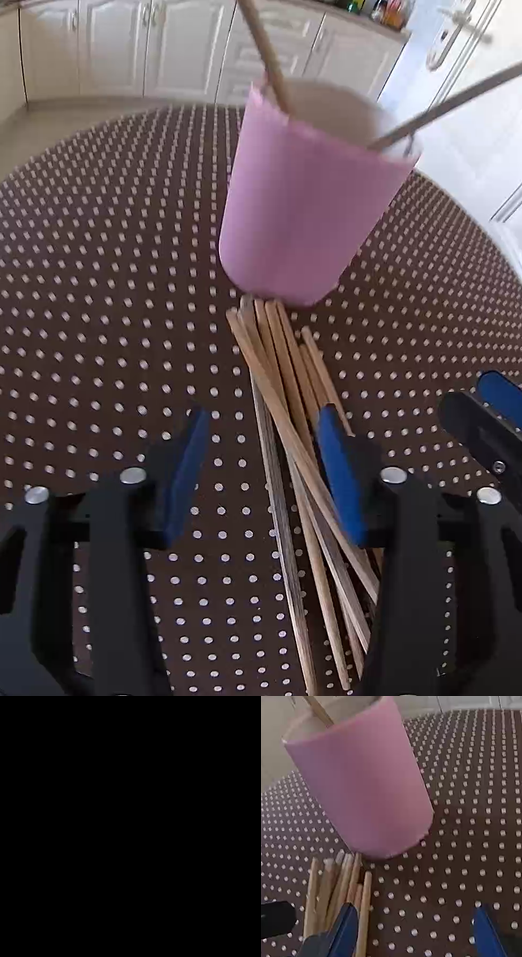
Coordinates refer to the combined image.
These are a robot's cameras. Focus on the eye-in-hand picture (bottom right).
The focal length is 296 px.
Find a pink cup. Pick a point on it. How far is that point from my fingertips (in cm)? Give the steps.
Where the fingertips would meet: pixel (418, 919), depth ~ 12.9 cm
Pink cup: pixel (365, 784), depth ~ 17.6 cm
Ahead = object depth - fingertip depth = 17.6 - 12.9 = 4.7 cm
Right of the fingertips ~ -3.2 cm
Down from the fingertips ~ -6.9 cm
Straight-line distance = sqrt(ahead**2 + right**2 + down**2) = sqrt(4.7**2 + (-3.2)**2 + (-6.9)**2) = 8.9 cm
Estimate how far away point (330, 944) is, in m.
0.089
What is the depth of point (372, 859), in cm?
22.0
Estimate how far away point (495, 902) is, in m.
0.165
